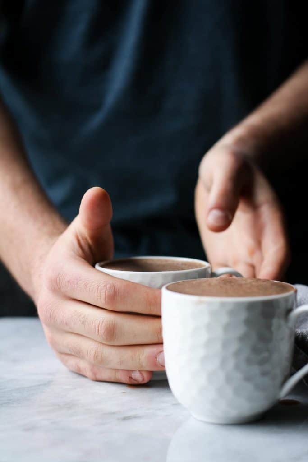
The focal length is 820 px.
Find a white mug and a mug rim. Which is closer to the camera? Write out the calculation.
White mug: at (164, 278), depth ≈ 63.4 cm
Mug rim: at (230, 297), depth ≈ 54.4 cm
Depths: 54.4 < 63.4
Closer to the camera: mug rim
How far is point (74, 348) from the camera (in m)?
0.672
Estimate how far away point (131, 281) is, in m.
0.629
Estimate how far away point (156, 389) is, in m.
0.645
